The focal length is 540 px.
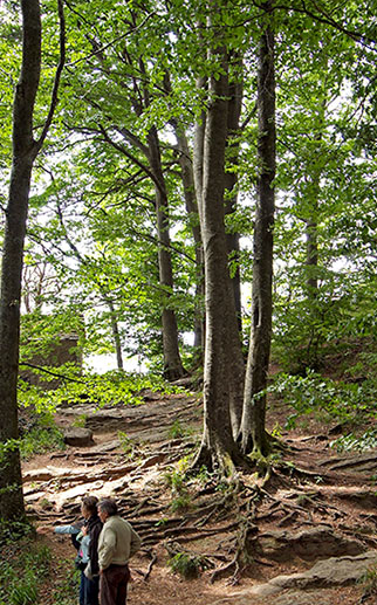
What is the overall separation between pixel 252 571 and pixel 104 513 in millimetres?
3021

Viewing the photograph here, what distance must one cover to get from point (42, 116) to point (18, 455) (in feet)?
26.4

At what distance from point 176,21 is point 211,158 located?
9.64 feet

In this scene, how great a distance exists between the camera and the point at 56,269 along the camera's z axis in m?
13.4

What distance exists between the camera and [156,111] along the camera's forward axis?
1022 cm

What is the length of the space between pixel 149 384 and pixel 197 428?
104 inches

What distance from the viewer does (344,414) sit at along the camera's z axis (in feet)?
16.8

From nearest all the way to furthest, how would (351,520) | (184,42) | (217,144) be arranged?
(184,42)
(351,520)
(217,144)

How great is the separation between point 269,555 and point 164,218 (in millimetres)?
11925

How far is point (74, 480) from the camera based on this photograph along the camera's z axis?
1111 centimetres

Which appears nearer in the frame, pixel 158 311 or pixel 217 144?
pixel 217 144

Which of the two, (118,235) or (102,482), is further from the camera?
(118,235)

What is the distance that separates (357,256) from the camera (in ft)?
17.4

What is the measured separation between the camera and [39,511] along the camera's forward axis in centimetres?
963

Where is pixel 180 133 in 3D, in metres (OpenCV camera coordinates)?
(-0.24, -5.29, 17.16)

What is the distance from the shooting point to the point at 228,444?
31.5 ft

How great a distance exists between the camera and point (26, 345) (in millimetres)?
10326

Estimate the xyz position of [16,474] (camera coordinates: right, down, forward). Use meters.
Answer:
(-2.71, 2.72, 8.60)

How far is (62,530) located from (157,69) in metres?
7.74

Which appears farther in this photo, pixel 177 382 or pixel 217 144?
pixel 177 382

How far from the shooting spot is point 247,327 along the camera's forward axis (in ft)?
54.8

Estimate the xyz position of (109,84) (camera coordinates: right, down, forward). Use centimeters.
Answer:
(-218, -601, 1514)

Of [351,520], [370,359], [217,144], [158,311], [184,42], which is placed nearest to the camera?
[370,359]
